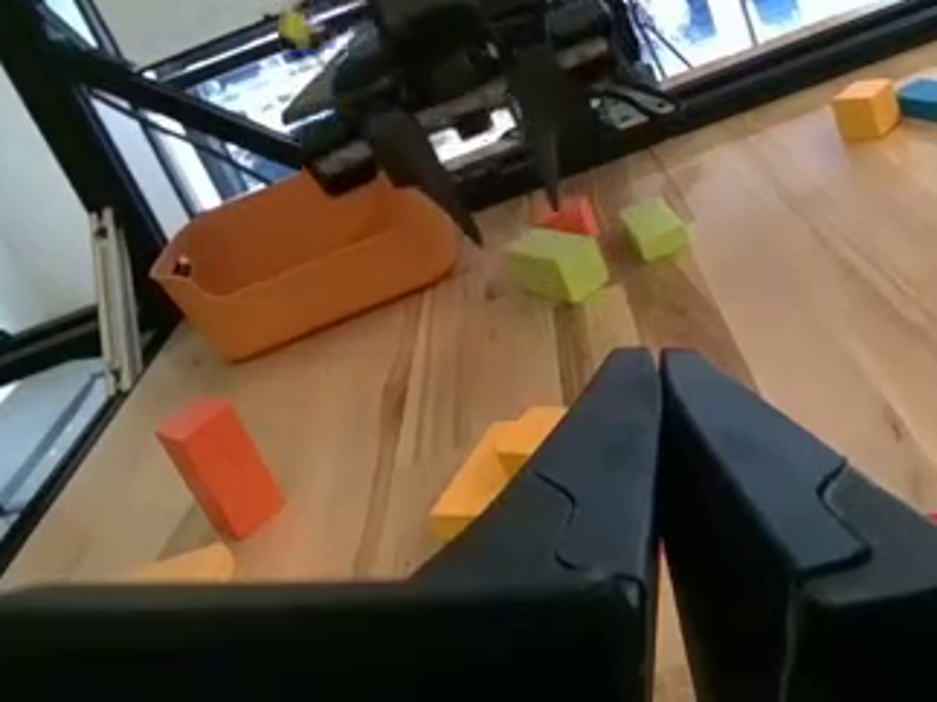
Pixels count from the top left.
Suppose the small blue cube at (x=935, y=102) and the red block at (x=204, y=439) switched positions. On which side of the small blue cube at (x=935, y=102) would the red block at (x=204, y=439) then be, right or left?
Answer: right
If some code reports x(the red block at (x=204, y=439)) > x(the small blue cube at (x=935, y=102)) for this photo, which way across the image, right or left, does its x-axis run?
Answer: left
If a gradient fades the image to black at its bottom edge, which of the red block at (x=204, y=439) or the small blue cube at (x=935, y=102) would be dimmed more?
Answer: the red block
